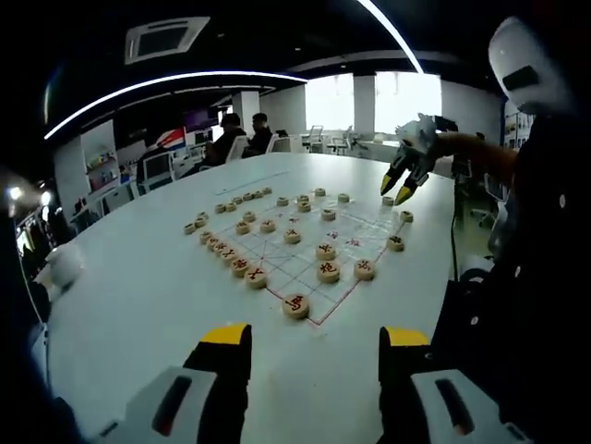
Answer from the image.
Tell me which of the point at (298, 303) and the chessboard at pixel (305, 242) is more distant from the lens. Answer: the chessboard at pixel (305, 242)
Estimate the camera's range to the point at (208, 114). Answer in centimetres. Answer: 232.1 centimetres
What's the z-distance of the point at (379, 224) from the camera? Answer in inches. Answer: 12.8 inches
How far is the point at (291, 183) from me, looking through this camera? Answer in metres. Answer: 0.549 metres
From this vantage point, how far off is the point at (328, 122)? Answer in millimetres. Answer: 4540 millimetres
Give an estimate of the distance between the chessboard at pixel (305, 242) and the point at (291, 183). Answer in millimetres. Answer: 315 millimetres
